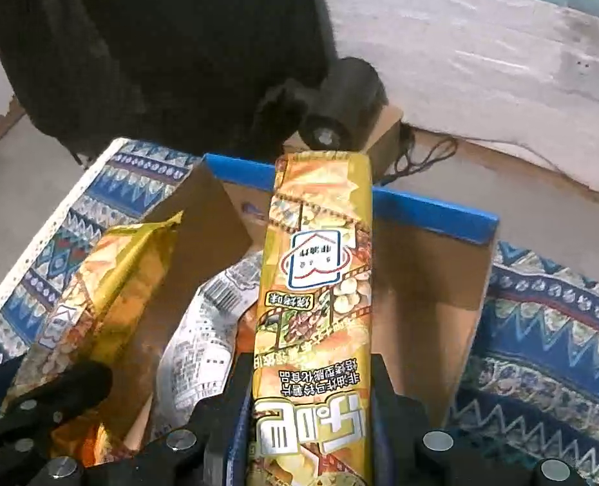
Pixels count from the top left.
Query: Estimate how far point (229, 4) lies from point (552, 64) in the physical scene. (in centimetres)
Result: 57.8 centimetres.
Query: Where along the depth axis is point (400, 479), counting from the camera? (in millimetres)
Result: 68 millimetres.
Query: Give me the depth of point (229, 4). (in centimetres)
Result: 56.7 centimetres.
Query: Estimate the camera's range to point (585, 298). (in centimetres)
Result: 24.1 centimetres.
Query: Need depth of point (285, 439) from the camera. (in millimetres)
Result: 92 millimetres.
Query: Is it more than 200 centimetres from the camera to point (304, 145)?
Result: No.
